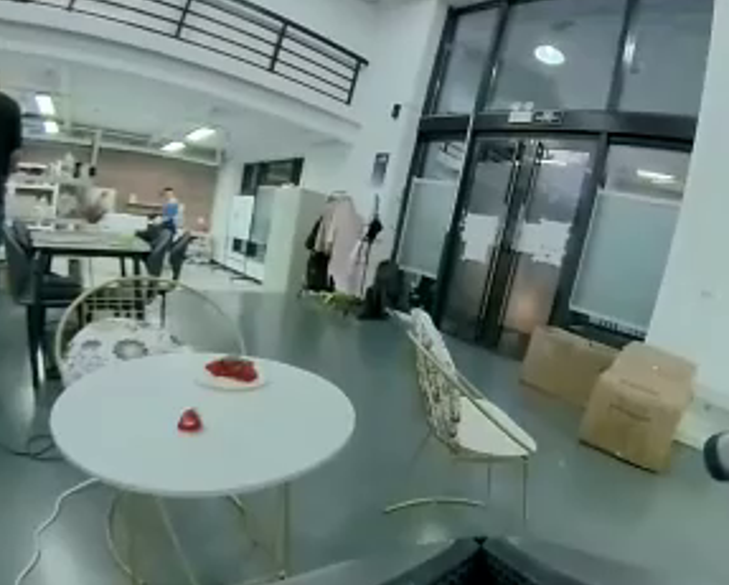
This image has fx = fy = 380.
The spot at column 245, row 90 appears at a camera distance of 470.9 centimeters.
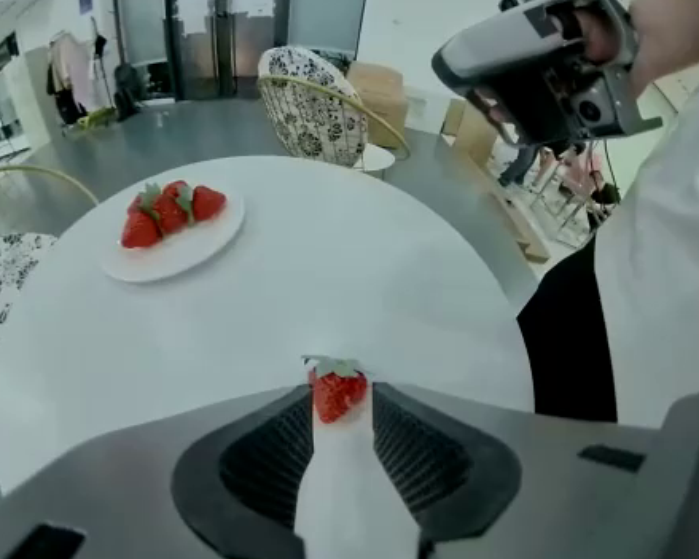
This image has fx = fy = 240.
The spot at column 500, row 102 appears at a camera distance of 12.9 centimeters.
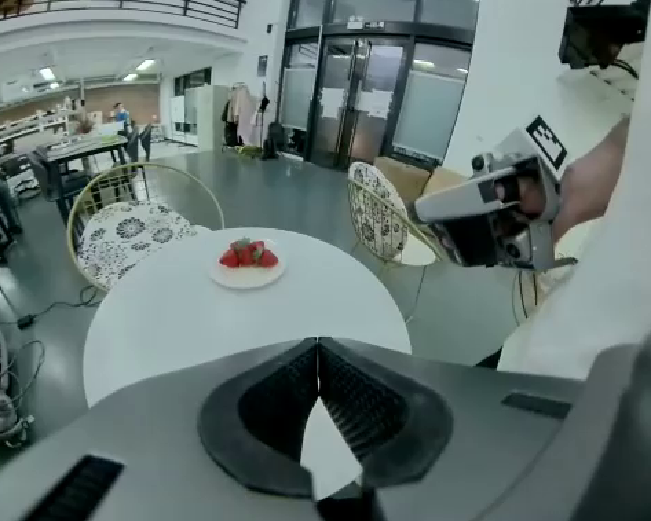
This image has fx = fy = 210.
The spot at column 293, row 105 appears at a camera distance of 347.0 centimeters.
